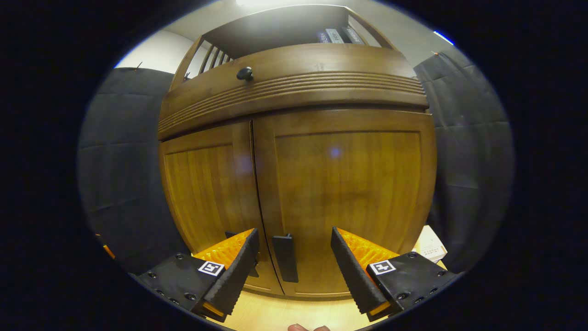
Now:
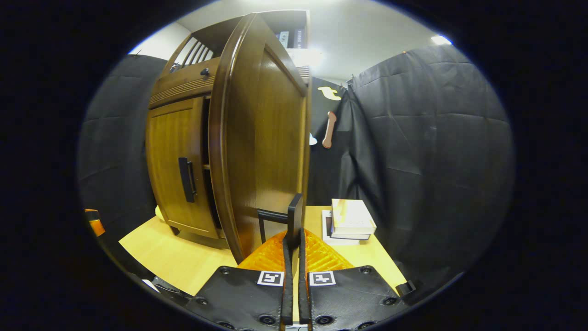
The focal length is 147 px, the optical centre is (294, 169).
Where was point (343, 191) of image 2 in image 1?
hidden
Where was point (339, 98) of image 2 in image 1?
hidden
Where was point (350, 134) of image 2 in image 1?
hidden
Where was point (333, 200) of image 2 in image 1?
hidden
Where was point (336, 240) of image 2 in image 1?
hidden
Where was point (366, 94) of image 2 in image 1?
hidden
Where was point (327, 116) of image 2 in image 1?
hidden
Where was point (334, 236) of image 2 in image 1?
hidden
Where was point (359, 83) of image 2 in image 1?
hidden
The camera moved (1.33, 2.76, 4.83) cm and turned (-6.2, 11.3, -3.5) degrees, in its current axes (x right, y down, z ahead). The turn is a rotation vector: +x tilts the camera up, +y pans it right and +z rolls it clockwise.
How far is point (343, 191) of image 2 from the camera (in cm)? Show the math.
In image 1: hidden, so can't triangulate
Estimated depth ≈ 110.3 cm
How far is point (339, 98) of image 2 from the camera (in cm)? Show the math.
In image 1: hidden, so can't triangulate
Estimated depth ≈ 131.5 cm
